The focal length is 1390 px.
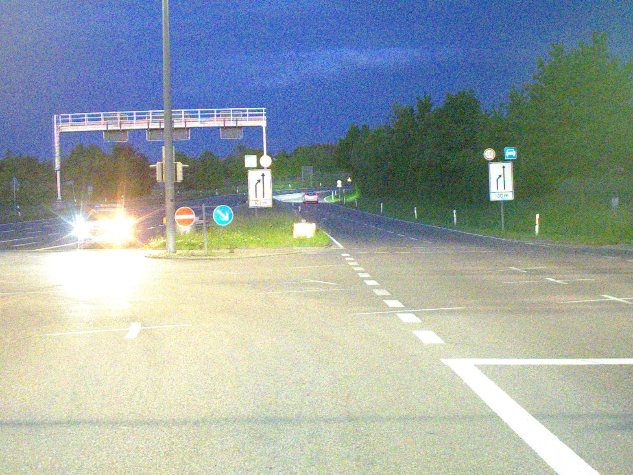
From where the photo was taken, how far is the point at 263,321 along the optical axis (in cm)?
1884

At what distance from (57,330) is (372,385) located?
656 centimetres

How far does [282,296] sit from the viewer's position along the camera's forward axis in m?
24.3

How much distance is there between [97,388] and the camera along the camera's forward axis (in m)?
11.8

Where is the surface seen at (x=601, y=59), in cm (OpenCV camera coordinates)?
(1416, -881, 6944)

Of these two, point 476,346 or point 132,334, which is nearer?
point 476,346

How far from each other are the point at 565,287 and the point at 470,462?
1847cm

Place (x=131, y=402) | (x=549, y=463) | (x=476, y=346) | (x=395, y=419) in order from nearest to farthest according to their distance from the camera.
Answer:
(x=549, y=463) < (x=395, y=419) < (x=131, y=402) < (x=476, y=346)

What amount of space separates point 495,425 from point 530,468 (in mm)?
1546

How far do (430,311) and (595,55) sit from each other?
52672mm

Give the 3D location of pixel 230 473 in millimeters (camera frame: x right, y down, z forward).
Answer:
(-504, 1364, 8112)

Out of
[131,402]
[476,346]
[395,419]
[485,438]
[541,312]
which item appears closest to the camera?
[485,438]

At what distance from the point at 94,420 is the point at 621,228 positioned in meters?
45.2

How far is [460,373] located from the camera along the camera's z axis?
12825mm

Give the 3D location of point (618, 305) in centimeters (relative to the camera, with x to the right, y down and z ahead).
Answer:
(478, 107, 2209)

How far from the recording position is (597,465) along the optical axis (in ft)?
27.7

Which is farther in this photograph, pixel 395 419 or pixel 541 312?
pixel 541 312

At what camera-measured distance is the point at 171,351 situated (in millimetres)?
14949

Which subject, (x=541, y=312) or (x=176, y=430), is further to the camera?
(x=541, y=312)

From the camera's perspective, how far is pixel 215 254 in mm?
41228

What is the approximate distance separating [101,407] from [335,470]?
315 centimetres

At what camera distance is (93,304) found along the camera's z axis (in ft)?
73.3

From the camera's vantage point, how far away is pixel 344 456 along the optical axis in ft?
28.2
